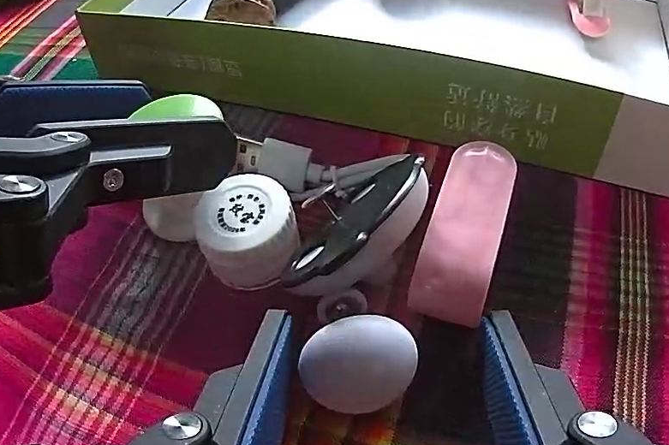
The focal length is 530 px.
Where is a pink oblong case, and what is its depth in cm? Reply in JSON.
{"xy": [464, 235], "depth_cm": 12.1}
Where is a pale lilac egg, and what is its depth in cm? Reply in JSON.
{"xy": [359, 361], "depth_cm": 10.3}
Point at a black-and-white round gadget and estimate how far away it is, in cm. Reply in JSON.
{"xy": [366, 218], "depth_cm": 11.6}
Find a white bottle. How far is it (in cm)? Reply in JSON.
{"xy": [250, 231], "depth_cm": 12.8}
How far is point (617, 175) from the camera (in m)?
0.154
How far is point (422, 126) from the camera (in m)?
0.167
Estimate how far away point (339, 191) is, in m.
0.153
